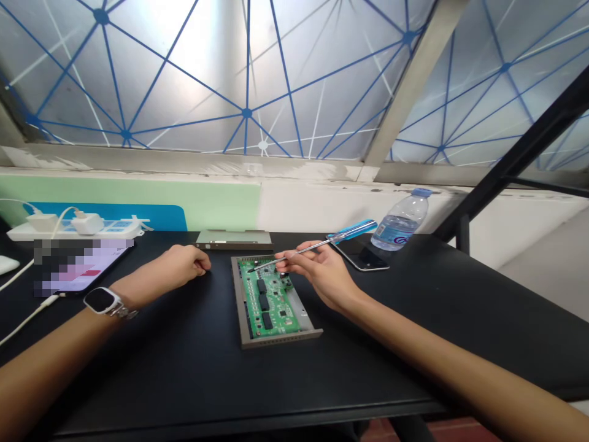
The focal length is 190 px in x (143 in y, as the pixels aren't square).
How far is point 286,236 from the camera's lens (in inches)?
21.04

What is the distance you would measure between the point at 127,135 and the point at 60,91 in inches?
5.03

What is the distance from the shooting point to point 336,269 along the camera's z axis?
11.13 inches

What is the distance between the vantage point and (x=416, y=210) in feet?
1.529

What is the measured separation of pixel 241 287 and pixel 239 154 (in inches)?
15.50

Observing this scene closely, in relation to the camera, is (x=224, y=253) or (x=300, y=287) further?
(x=224, y=253)

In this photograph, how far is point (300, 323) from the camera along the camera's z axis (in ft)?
0.916

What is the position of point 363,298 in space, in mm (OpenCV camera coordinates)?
(82, 128, 263)

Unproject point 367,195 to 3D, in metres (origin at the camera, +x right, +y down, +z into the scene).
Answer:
(0.180, -0.086, 0.542)

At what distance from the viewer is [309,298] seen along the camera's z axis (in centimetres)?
32.8

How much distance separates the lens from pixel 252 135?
435 mm

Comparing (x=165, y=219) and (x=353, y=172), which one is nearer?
(x=165, y=219)

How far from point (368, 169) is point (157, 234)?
0.600m

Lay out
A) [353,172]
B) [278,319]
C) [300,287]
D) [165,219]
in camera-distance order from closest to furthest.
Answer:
[278,319] → [300,287] → [165,219] → [353,172]

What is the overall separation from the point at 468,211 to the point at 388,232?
27.3 centimetres

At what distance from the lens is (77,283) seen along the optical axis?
251mm

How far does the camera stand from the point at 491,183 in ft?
1.828

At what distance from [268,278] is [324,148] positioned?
427 mm

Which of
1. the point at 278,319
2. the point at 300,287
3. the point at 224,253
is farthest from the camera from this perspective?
the point at 224,253

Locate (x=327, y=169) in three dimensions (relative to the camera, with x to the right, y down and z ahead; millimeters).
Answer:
(83, -179, 532)

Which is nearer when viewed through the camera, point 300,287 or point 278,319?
point 278,319

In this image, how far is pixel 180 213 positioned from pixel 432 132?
730 millimetres

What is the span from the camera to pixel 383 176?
67.6 centimetres
